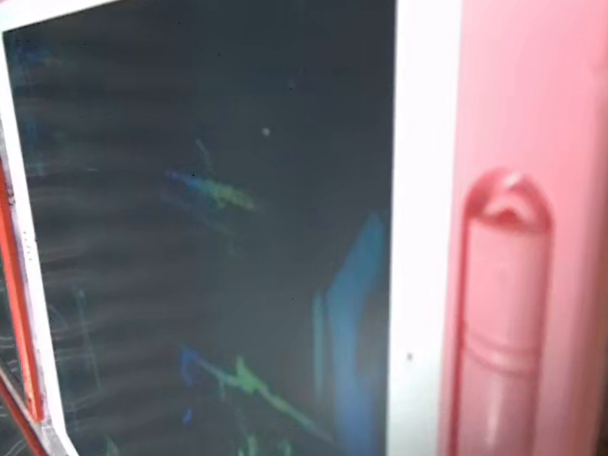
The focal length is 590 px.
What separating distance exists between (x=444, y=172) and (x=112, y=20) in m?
0.117

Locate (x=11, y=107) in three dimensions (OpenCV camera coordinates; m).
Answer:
(-0.122, -0.046, 0.270)

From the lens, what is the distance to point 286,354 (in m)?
0.109

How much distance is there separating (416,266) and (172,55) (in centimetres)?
7.6

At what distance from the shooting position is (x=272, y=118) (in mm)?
98

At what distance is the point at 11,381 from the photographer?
39.2cm

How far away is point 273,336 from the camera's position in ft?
0.367

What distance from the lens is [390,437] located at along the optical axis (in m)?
0.087

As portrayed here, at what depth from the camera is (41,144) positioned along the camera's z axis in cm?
23.8

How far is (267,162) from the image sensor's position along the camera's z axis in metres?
0.102

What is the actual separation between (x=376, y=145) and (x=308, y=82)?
0.63 inches

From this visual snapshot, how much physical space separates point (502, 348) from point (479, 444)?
0.013 meters

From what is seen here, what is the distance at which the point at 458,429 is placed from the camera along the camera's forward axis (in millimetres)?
73

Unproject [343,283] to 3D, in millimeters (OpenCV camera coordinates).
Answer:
(6, 8, 90)

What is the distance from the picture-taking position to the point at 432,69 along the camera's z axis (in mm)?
69

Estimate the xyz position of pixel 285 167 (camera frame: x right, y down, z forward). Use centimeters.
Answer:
(-0.2, -0.9, 9.7)
